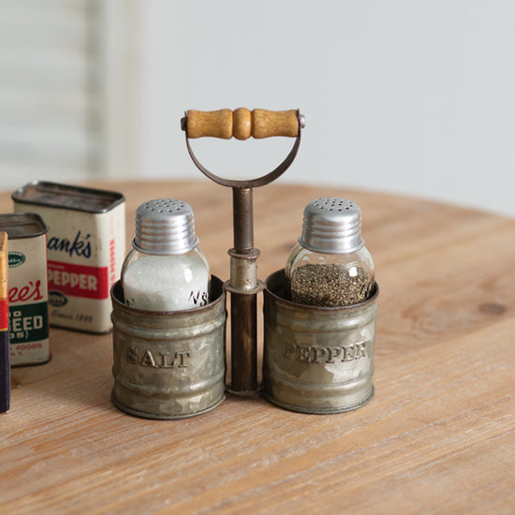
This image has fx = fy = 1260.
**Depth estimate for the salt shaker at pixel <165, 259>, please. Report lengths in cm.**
74.7

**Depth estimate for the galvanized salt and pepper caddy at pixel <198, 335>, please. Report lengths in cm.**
74.8

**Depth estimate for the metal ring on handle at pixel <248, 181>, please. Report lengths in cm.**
75.4

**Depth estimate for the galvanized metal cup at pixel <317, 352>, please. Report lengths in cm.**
75.7

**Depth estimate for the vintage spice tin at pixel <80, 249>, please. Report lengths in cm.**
85.4

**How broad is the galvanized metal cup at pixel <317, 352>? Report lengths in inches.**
3.2

